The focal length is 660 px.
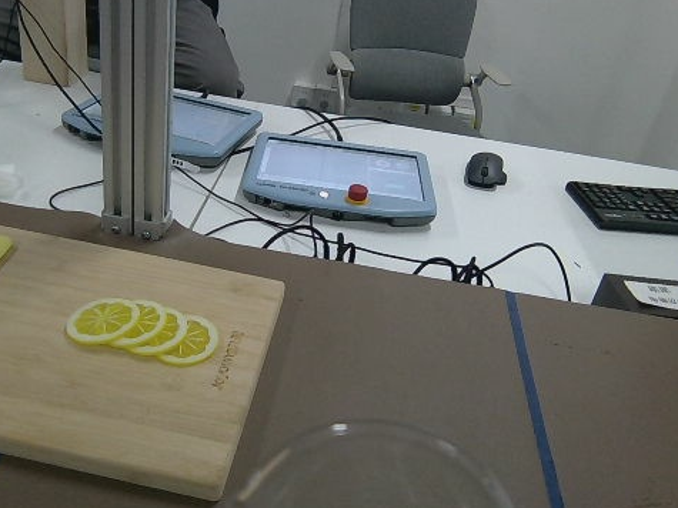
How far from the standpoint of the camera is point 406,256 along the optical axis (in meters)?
0.94

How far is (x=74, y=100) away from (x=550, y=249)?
888mm

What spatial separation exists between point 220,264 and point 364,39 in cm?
172.9

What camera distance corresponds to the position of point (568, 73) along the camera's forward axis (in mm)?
2500

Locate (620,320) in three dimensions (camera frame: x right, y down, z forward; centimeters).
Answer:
(29.1, 6.8, 70.5)

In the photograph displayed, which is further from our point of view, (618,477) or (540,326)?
(540,326)

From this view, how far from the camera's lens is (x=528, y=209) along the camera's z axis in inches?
44.08

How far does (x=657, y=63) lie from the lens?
96.60 inches

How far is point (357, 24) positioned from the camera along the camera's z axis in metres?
2.19

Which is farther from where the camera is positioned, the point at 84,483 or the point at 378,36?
the point at 378,36

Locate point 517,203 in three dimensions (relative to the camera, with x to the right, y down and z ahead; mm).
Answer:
(301, -86, 1129)

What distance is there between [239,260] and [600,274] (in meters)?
0.57

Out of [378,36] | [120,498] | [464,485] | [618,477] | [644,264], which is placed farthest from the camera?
[378,36]

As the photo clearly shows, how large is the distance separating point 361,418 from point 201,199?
0.55 meters

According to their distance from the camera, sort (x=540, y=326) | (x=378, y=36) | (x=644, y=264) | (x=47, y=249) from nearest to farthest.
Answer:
(x=47, y=249) → (x=540, y=326) → (x=644, y=264) → (x=378, y=36)

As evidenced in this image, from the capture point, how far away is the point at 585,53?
8.050ft

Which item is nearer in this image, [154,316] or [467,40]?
[154,316]

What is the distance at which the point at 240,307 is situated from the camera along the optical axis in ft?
1.96

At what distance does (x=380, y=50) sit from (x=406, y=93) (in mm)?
170

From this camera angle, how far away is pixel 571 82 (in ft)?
8.25

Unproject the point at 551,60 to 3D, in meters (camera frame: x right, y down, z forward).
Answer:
(0.796, -0.725, 2.477)

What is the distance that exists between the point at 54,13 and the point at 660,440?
1182mm

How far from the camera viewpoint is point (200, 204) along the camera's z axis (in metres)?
0.97
